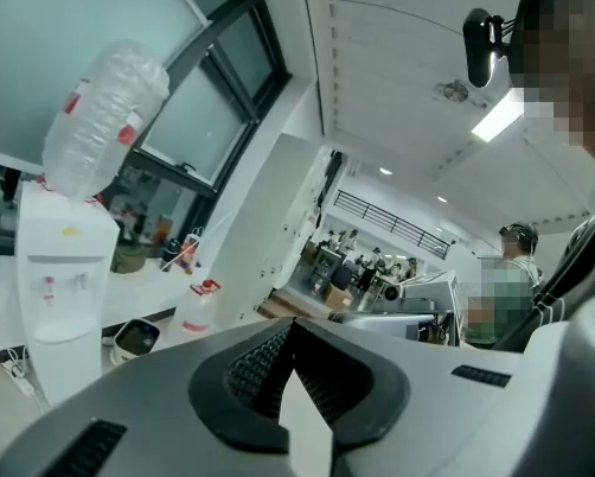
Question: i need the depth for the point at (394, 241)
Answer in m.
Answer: 6.32 metres

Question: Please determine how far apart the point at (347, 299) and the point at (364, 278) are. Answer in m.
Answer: 2.66 metres

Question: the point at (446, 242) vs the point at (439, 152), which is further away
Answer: The point at (446, 242)

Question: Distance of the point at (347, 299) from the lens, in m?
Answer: 2.64 metres

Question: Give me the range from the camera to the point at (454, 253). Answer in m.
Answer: 5.60 metres

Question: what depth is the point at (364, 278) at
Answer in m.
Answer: 5.01 metres

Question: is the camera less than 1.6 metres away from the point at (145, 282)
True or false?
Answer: True

